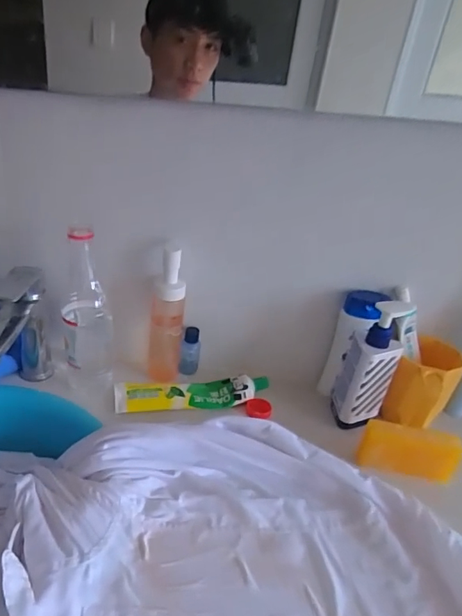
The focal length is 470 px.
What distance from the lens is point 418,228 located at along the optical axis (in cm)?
64.6

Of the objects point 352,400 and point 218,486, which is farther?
point 352,400

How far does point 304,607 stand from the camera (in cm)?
41.4

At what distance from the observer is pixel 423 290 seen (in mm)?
682

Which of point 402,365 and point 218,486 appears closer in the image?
point 218,486

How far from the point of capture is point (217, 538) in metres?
0.460

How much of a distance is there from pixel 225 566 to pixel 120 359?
35.9 cm

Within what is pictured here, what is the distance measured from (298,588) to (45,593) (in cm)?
22.7

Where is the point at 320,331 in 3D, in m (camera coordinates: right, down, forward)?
(0.118, 0.036, 0.694)

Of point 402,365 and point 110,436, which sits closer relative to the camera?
point 110,436

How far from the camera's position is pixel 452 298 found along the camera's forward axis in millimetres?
674

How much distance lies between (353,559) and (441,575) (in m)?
0.076

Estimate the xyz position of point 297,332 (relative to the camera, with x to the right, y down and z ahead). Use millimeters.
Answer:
(88, 39, 703)

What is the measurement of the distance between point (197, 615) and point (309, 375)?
1.244ft

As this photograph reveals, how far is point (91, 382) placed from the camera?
0.639m

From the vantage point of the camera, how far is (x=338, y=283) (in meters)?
0.703

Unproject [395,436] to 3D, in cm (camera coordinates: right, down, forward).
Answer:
(17.9, 14.8, 56.0)

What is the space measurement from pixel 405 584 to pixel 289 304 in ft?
1.230

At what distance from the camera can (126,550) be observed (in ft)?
1.405

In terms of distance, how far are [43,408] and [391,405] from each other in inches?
17.90

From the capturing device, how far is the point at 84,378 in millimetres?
641

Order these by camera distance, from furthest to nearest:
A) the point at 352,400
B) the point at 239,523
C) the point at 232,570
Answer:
1. the point at 352,400
2. the point at 239,523
3. the point at 232,570

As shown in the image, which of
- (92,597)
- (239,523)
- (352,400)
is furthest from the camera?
(352,400)
